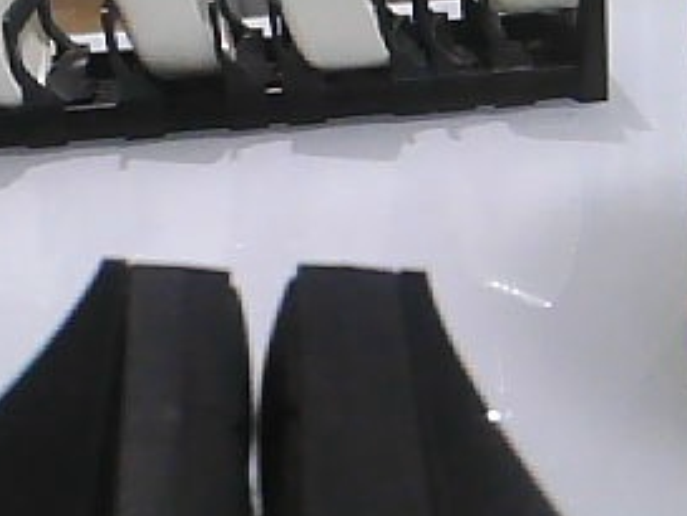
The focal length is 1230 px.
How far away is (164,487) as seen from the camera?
8.9 cm

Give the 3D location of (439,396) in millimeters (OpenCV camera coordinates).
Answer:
(7, 11, 100)

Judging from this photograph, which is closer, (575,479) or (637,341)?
(575,479)

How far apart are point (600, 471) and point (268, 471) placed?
34.6cm

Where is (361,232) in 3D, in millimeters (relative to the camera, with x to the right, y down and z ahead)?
(8, -12, 588)

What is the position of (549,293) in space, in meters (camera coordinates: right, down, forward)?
(0.085, 0.014, 0.528)

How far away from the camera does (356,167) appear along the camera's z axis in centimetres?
65.4

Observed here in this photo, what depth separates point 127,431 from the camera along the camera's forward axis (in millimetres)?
93

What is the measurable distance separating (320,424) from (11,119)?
0.644 meters

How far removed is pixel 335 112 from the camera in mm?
706

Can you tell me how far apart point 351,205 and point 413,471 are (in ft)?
1.728

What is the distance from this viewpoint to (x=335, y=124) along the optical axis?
708 mm

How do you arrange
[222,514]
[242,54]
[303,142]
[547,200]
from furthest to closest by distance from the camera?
[242,54] → [303,142] → [547,200] → [222,514]

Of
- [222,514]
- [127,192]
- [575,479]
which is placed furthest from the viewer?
[127,192]

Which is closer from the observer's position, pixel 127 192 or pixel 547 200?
pixel 547 200

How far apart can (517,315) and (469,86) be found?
22.2 centimetres

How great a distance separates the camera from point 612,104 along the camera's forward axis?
0.705 metres

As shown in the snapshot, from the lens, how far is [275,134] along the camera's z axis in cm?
70.0

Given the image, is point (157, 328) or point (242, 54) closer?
point (157, 328)

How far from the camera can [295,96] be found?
702mm

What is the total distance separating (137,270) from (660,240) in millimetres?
475

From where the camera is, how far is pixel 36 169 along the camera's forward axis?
26.79 inches

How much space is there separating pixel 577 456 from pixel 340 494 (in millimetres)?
357
